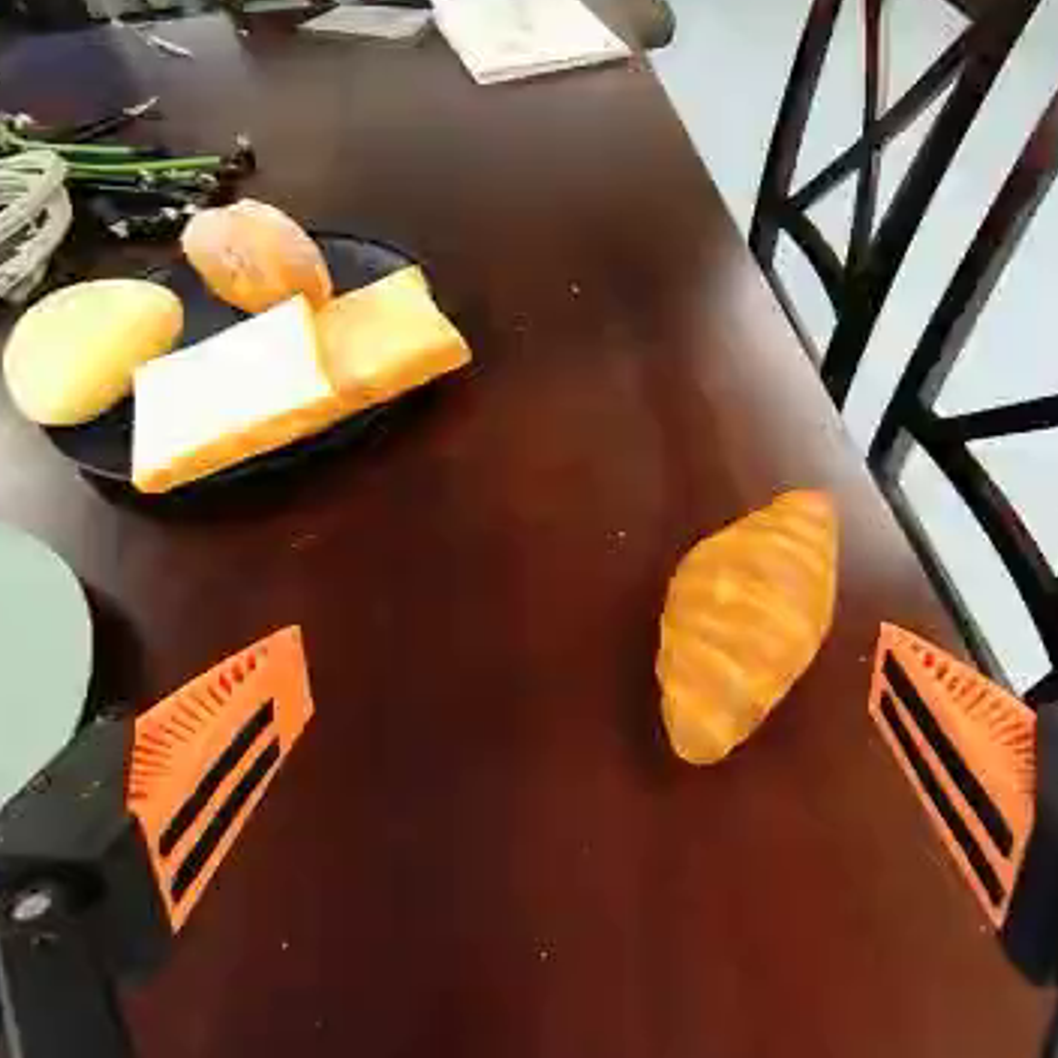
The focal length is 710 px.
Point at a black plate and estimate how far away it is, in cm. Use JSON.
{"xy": [97, 443], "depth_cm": 40.9}
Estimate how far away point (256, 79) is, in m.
0.786
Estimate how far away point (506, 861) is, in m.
0.266
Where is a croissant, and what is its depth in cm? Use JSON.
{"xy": [752, 593], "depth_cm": 28.8}
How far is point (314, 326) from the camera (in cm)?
42.3
